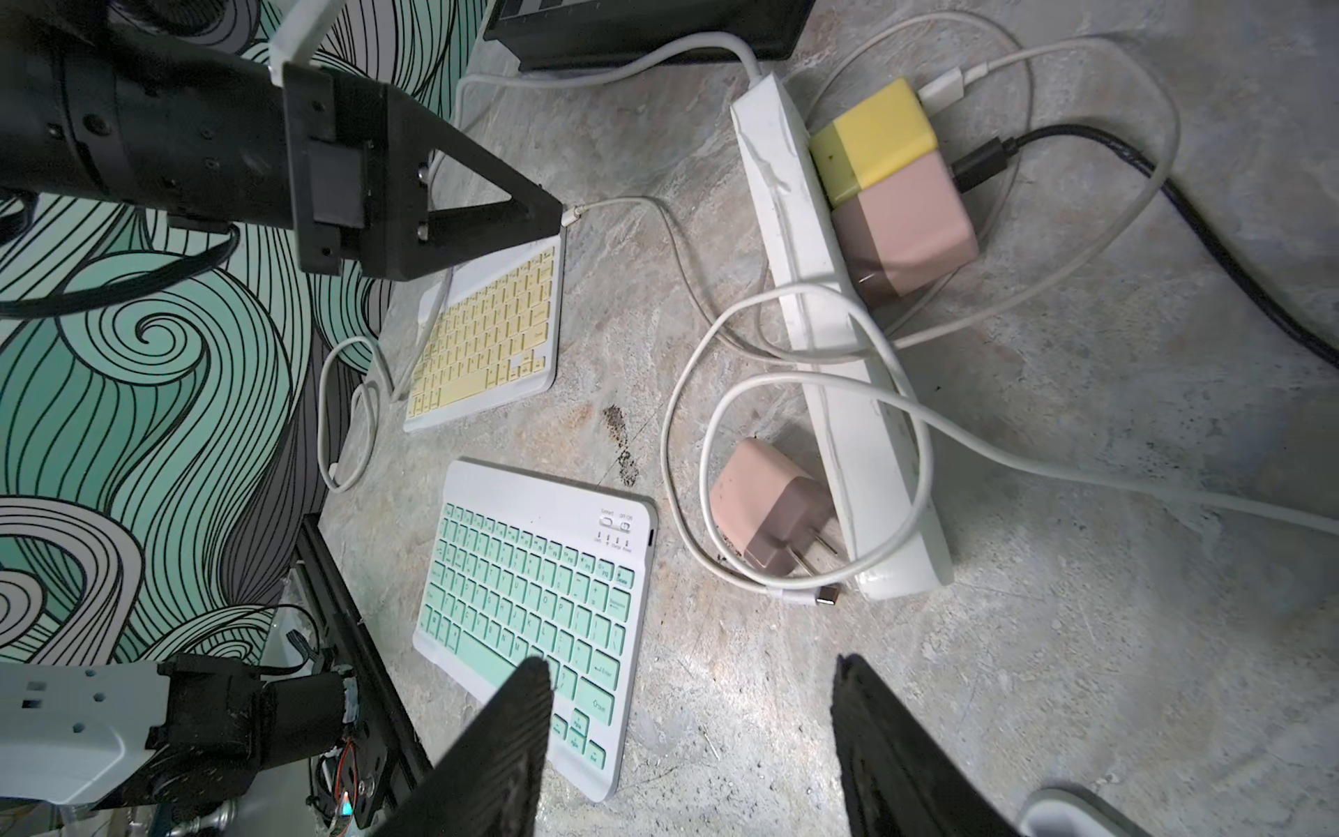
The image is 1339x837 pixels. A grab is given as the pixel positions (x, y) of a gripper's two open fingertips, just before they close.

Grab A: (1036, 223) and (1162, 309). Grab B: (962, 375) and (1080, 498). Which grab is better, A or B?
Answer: A

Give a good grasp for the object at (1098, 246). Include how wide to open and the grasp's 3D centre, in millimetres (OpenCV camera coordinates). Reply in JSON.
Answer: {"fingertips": [[1035, 257], [1115, 310]], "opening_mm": 30, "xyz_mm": [136, -42, 163]}

